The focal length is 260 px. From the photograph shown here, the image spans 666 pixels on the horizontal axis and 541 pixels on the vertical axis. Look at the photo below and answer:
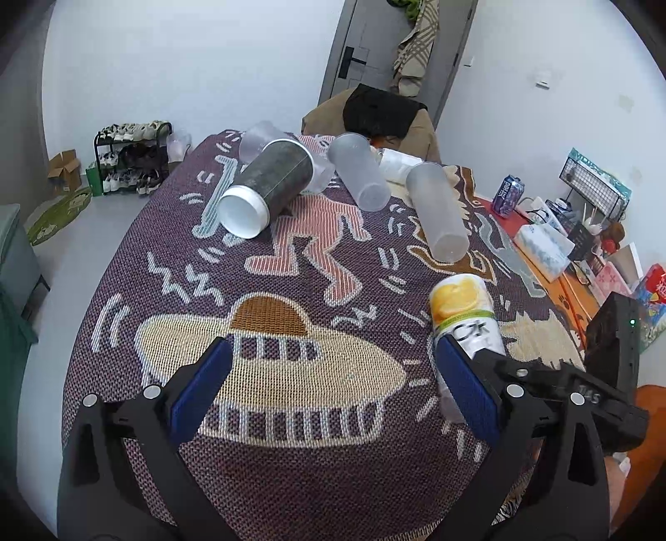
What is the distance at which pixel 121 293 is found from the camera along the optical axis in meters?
0.174

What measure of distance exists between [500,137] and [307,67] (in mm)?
1252

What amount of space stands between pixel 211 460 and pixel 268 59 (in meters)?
1.839

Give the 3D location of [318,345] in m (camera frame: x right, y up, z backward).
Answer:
(-0.013, -0.068, -0.214)

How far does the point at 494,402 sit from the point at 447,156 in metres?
1.853

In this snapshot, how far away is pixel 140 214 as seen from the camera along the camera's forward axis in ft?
0.798

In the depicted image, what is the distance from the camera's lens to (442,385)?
0.207 meters

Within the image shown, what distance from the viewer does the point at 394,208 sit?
429 mm

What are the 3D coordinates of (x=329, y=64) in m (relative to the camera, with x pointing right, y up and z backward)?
(-0.026, 1.310, -1.276)

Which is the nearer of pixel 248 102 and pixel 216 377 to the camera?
pixel 216 377

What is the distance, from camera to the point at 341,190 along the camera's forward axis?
42.8 centimetres

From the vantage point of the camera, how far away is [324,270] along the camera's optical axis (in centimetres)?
27.9

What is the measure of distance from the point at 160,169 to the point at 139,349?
1.828 m

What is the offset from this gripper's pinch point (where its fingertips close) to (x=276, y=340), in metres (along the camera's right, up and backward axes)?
(-0.048, -0.028, -0.078)

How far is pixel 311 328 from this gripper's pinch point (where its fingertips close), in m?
0.097

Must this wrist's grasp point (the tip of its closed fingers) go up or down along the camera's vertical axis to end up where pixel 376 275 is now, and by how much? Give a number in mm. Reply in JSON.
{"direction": "up", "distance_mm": 25}

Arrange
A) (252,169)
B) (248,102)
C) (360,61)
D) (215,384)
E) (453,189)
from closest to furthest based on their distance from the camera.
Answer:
(215,384)
(252,169)
(453,189)
(360,61)
(248,102)

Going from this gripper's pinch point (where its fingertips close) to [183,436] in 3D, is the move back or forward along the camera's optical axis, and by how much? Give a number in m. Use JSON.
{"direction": "back", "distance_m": 0.072}

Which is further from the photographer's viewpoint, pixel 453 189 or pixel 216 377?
pixel 453 189

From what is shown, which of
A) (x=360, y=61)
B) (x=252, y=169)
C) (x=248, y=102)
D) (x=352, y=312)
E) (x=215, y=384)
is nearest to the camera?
(x=215, y=384)

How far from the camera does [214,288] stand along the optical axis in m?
0.229

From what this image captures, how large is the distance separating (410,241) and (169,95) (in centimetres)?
187.7

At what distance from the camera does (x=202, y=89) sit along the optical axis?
1.238m

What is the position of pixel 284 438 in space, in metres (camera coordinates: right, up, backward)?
(-0.034, -0.123, -0.151)

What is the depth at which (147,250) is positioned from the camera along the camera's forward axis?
219 millimetres

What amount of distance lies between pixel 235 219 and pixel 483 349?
272 mm

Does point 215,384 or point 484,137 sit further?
point 484,137
